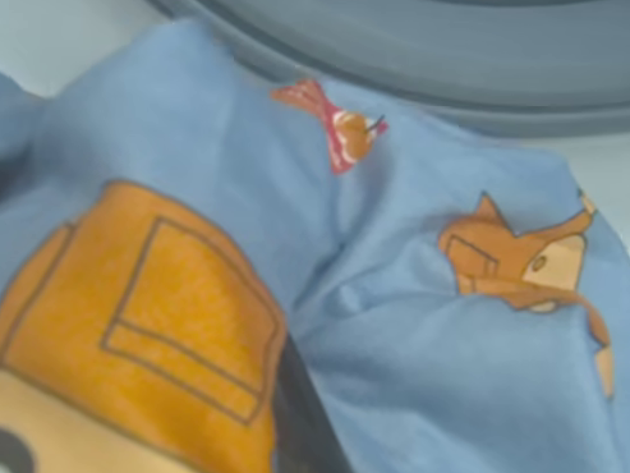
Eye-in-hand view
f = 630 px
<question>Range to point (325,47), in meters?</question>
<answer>About 0.209 m.</answer>
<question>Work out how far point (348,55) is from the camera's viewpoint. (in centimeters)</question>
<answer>Somewhere near 21.3 cm.</answer>
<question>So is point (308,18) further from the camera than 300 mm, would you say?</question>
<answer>no</answer>
